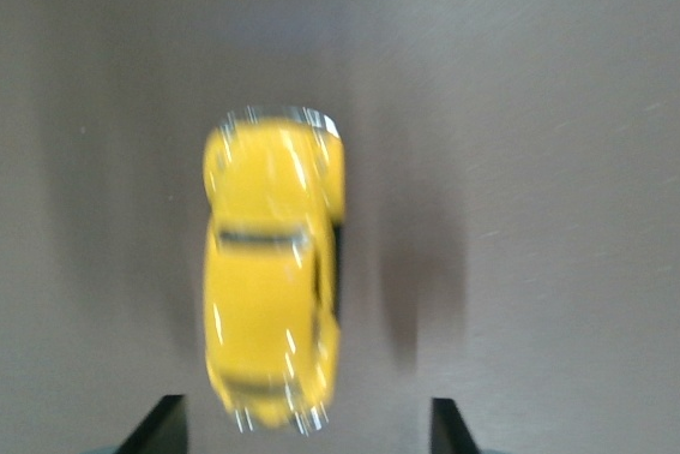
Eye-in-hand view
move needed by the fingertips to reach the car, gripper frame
Left by 0.009 m, up by 0.081 m, back by 0.019 m

